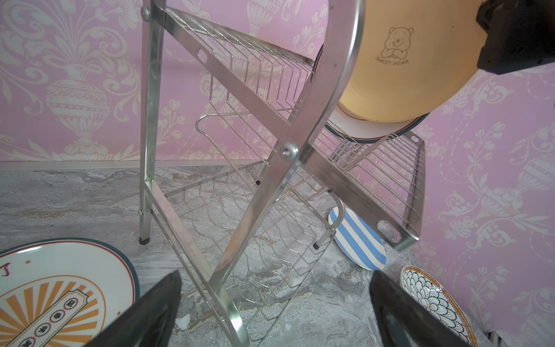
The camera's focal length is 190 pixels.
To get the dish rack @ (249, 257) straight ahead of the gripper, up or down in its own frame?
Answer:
The gripper should go down.
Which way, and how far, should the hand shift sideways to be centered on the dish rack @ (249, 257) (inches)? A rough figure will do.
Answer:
Close to 2 in to the left.
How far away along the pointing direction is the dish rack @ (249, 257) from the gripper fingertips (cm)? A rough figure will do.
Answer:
23 cm along the approach axis.
